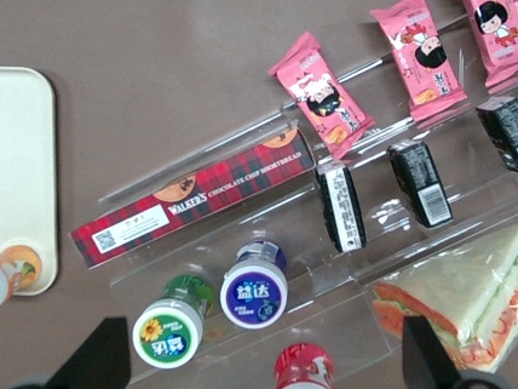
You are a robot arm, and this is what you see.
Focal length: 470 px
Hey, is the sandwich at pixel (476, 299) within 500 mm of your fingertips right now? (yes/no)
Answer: Yes
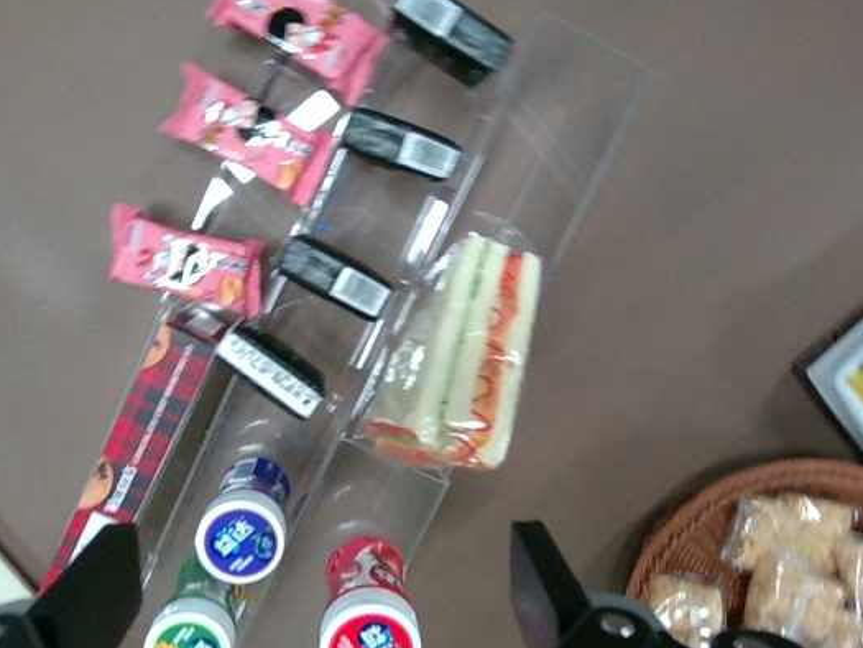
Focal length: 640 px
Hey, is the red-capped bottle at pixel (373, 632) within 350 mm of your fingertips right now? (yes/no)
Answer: Yes
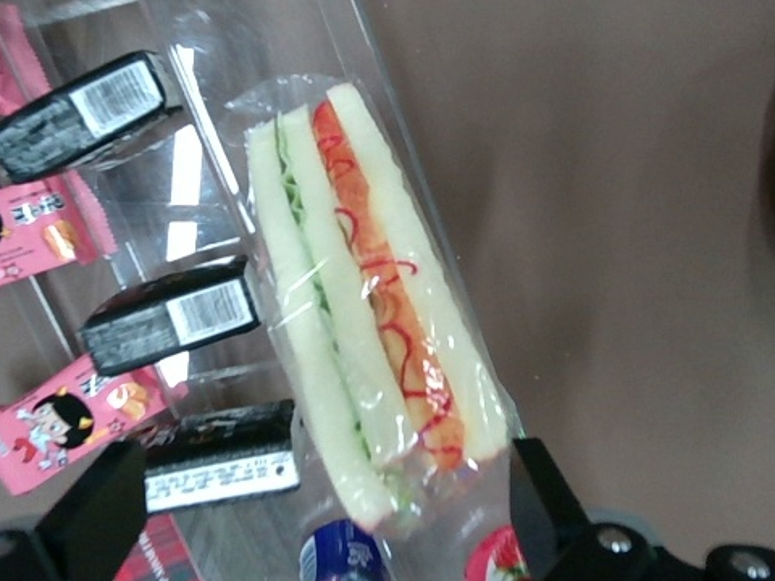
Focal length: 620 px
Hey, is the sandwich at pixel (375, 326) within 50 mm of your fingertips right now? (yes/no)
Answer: Yes
